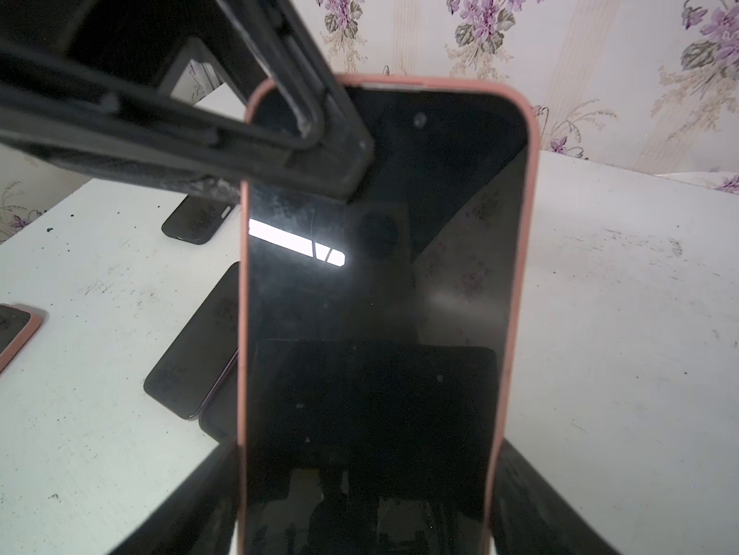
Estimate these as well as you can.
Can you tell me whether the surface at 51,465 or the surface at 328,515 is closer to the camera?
surface at 328,515
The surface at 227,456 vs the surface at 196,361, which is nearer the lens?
surface at 227,456
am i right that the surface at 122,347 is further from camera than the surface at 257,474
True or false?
True
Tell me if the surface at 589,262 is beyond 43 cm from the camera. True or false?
False
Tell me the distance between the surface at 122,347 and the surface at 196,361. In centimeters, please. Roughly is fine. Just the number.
10
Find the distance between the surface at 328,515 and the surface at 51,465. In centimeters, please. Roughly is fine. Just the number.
33
